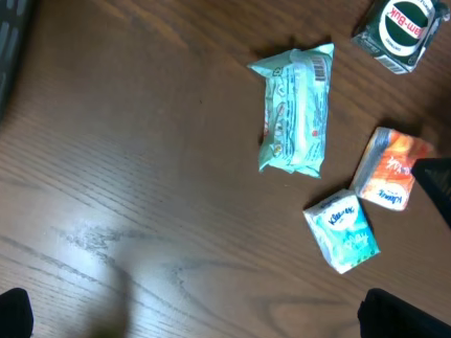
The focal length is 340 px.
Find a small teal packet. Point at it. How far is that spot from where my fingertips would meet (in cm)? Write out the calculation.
Where the fingertips would meet: at (190, 309), depth ≈ 9.5 cm
Small teal packet: at (335, 218), depth ≈ 34.0 cm
Forward = object depth − fingertip depth = 34.0 − 9.5 = 24.5 cm
Right of the fingertips ≈ 14.3 cm
Down from the fingertips ≈ -0.5 cm
Straight-line distance = √(forward² + right² + down²) = √(24.5² + 14.3² + (-0.5)²) = 28.4 cm
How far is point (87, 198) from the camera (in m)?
0.35
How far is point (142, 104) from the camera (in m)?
0.33
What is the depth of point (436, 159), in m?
0.28
